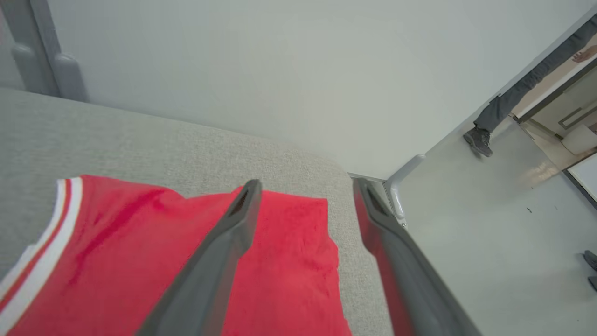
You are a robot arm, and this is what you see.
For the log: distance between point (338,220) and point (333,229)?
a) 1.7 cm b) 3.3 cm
a
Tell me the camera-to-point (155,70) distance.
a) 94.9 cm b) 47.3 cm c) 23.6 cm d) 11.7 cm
b
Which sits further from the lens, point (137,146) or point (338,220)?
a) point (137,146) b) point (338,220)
b
